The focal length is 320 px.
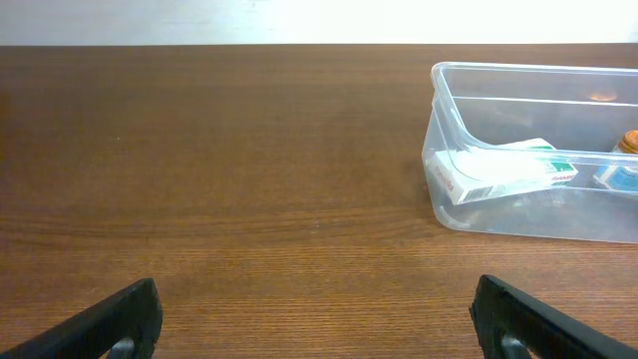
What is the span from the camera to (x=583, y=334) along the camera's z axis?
0.201 feet

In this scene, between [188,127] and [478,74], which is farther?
[188,127]

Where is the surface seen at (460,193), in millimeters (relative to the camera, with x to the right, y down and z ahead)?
(109, 10, 252)

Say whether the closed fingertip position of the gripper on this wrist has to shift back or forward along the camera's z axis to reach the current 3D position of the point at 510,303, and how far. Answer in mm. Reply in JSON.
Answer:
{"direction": "back", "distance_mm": 17}

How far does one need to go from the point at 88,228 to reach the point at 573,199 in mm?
404

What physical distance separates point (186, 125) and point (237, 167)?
0.108 metres

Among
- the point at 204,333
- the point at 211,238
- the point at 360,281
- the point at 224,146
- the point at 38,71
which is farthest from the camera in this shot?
the point at 38,71

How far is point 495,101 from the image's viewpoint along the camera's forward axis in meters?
0.325

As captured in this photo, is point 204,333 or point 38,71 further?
point 38,71

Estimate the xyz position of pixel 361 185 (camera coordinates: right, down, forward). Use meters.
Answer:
(0.041, 0.005, 0.325)

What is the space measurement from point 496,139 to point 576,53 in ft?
1.286

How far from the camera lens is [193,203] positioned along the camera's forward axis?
304mm

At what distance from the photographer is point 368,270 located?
0.847 feet

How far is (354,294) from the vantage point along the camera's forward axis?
0.798 ft

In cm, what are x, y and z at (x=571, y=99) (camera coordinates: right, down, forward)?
(25.0, -8.1, 31.8)

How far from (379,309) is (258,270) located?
9.7cm

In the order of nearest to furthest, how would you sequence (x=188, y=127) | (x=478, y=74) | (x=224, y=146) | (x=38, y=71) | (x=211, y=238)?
(x=211, y=238)
(x=478, y=74)
(x=224, y=146)
(x=188, y=127)
(x=38, y=71)

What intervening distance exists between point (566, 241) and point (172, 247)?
1.110 feet

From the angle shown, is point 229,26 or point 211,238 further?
point 229,26

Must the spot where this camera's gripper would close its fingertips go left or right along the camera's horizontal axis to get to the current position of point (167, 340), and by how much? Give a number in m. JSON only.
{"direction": "left", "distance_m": 0.102}

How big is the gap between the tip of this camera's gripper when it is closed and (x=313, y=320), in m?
0.149

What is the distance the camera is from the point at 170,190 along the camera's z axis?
0.316m

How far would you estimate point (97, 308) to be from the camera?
7.4cm

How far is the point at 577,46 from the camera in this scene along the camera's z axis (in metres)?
0.594

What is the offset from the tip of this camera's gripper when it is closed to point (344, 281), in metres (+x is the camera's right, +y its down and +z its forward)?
(0.020, 0.044, 0.155)

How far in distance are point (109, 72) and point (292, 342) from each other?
49.7cm

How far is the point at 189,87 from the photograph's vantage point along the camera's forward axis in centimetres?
46.5
